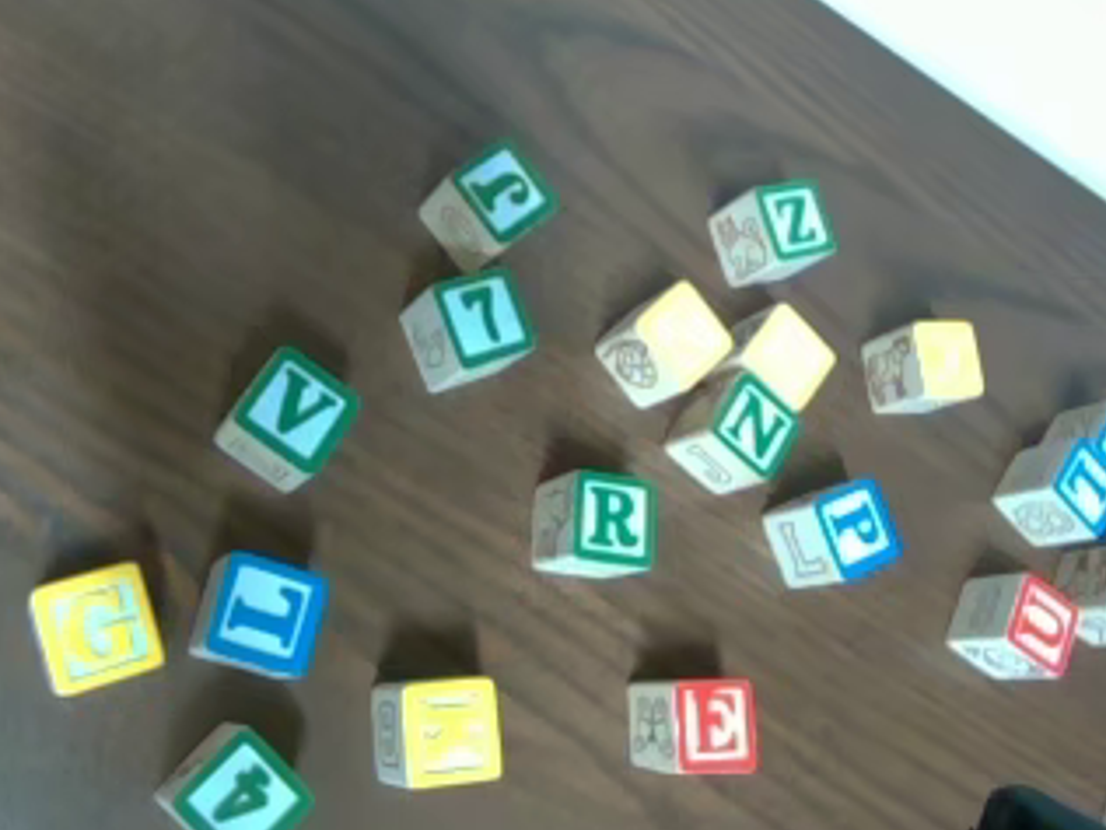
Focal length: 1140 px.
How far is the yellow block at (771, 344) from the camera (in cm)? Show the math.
Actual size ≈ 3.4 cm
Opposite edges: (742, 324), (819, 378)
Apparent size = √((819 - 742)² + (378 - 324)²) = 94 px
Distance = focal length · actual size / apparent size = 1140 · 3.4 / 94 = 41.2 cm
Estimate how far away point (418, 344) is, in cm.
38.5
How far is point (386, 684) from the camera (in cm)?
36.4
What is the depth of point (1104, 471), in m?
0.450
